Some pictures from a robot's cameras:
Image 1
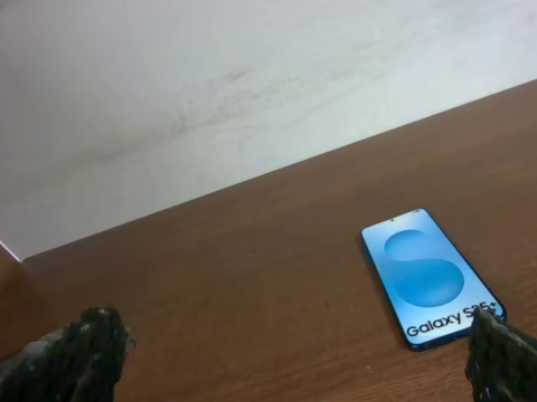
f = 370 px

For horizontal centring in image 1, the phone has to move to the left.
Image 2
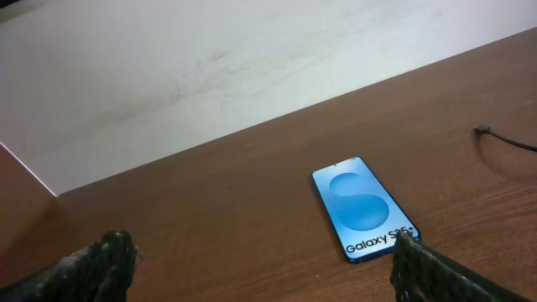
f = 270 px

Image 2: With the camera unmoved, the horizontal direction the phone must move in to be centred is left.
